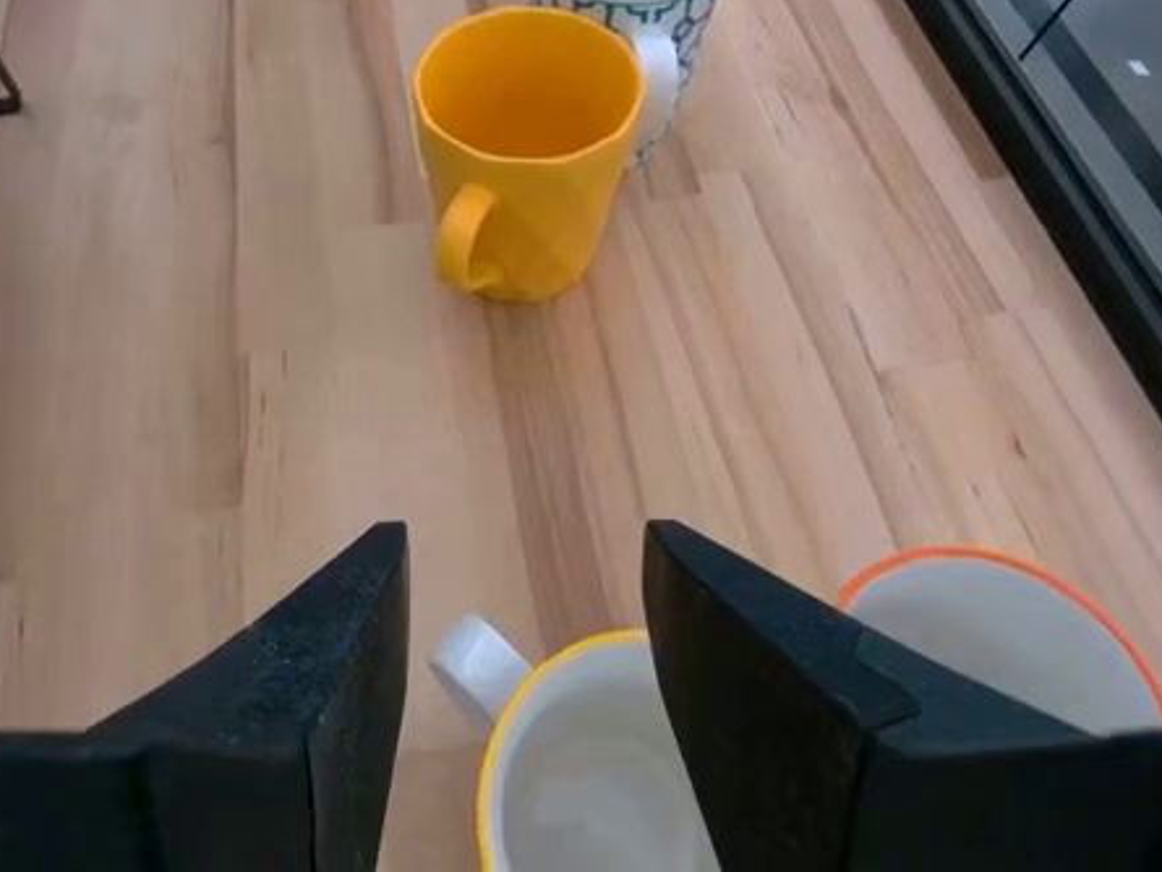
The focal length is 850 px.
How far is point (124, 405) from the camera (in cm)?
37.4
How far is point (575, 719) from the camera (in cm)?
22.5
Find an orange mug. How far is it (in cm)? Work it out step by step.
Pixel: (526, 126)
Endpoints: (530, 6), (530, 301)
Size in the image = 301 - 6 = 295 px
Actual size ~ 12.3 cm
Distance = focal length * actual size / size in the image = 850 * 12.3 / 295 = 35.4 cm
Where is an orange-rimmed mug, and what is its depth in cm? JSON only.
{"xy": [985, 651], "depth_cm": 22.9}
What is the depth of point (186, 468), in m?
0.360
